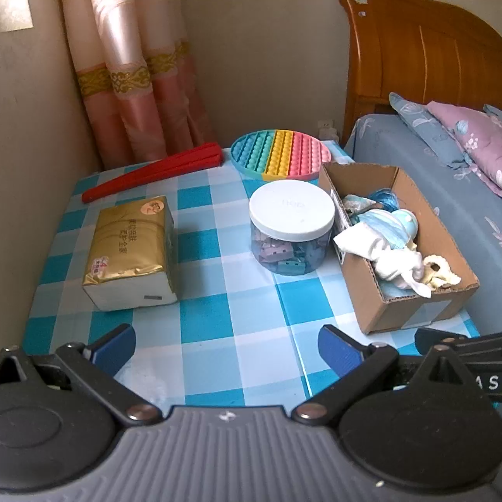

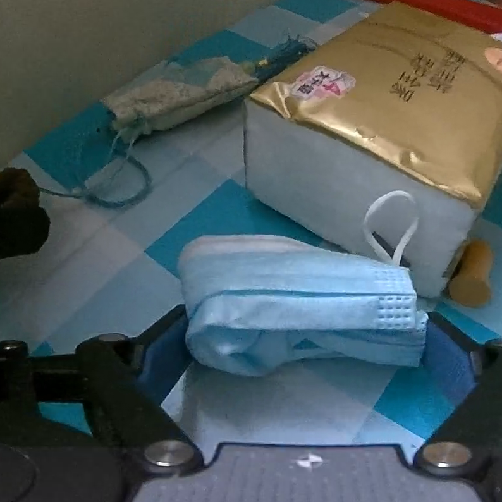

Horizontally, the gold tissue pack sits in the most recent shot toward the right.
